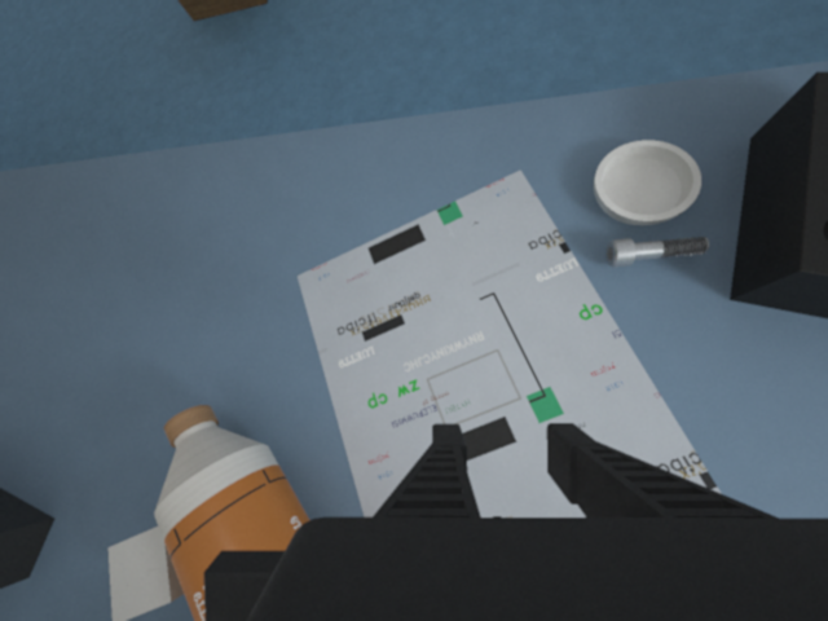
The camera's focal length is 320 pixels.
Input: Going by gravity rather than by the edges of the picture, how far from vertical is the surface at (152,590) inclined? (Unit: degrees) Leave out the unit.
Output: 90
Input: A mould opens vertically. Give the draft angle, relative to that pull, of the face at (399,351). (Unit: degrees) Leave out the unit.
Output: 90
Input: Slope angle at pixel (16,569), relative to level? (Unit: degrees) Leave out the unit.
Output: 90
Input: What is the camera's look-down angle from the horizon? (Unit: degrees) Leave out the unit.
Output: 70
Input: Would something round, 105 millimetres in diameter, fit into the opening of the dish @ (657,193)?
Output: no
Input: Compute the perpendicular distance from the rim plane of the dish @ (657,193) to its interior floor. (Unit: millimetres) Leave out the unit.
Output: 10
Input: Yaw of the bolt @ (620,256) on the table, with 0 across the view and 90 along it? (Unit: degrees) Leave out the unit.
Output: 0
